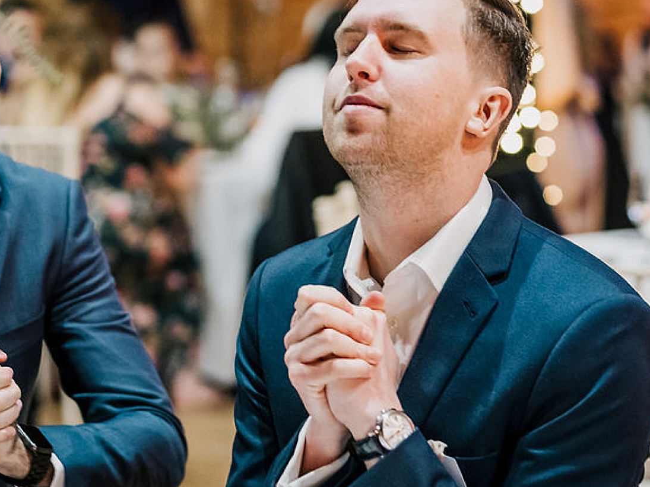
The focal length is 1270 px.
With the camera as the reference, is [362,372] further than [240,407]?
No

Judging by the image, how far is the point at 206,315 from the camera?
605 cm

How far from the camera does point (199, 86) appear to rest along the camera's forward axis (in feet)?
22.9

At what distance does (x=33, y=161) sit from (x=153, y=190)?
3.84 ft

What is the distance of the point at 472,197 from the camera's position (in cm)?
160

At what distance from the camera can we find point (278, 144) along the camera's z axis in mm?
5838

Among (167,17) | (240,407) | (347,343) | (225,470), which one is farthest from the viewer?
(167,17)

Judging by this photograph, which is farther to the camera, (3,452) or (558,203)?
(558,203)

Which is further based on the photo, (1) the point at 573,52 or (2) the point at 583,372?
(1) the point at 573,52

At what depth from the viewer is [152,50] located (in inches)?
272

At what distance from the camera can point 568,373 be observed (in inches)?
56.6

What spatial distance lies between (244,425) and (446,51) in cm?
55

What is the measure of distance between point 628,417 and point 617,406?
2 cm

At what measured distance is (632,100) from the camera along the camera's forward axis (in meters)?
6.43

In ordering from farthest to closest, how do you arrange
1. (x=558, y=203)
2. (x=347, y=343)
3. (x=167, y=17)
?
(x=167, y=17)
(x=558, y=203)
(x=347, y=343)

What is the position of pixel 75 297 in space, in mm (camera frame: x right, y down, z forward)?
(-362, 78, 1824)

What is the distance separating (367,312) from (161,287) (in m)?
4.42

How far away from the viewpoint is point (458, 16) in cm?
153

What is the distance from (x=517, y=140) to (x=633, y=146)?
258 cm

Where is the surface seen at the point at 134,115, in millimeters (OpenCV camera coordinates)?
(-863, -581, 5696)

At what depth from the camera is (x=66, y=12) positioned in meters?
7.95

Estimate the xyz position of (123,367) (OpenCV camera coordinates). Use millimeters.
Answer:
(-288, 177, 1810)

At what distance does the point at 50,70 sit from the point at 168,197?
162 inches
